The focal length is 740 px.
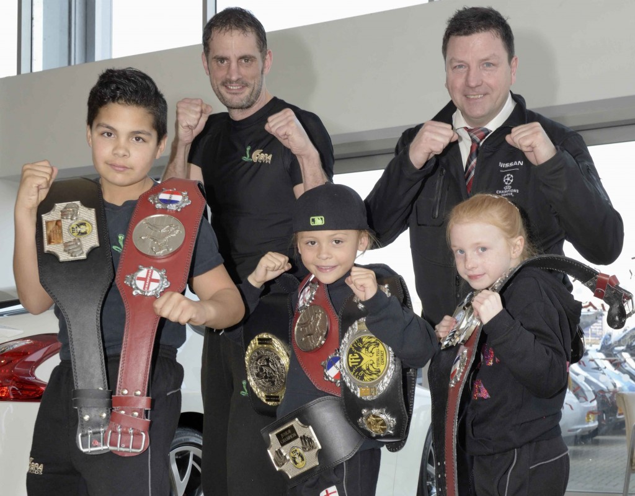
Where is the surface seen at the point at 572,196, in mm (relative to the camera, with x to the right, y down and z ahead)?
(712, -145, 2059)

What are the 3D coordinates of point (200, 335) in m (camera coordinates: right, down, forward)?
(-0.51, 0.38, 3.21)

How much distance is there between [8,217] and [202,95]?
2144 millimetres

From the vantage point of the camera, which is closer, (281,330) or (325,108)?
(281,330)

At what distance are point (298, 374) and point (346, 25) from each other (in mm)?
3181

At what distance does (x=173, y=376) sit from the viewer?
1.77 meters

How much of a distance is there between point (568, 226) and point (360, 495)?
97 centimetres

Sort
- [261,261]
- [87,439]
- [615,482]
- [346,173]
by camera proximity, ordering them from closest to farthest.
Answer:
[87,439] → [261,261] → [615,482] → [346,173]

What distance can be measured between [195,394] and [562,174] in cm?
175

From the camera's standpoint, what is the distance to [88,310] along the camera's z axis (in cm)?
169

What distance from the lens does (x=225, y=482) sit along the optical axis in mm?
2338

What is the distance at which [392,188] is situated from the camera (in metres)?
2.37

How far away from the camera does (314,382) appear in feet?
6.89

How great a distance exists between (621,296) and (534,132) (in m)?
0.51

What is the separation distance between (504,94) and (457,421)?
108 cm

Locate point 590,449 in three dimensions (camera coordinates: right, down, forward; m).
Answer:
(1.62, 1.20, 4.37)

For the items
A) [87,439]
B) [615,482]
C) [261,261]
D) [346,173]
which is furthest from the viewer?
[346,173]

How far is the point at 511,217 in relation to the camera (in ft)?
6.66

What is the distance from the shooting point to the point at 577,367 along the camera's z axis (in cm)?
445

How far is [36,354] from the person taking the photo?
100 inches

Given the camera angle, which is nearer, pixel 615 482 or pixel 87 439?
pixel 87 439

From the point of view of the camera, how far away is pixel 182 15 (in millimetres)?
5941
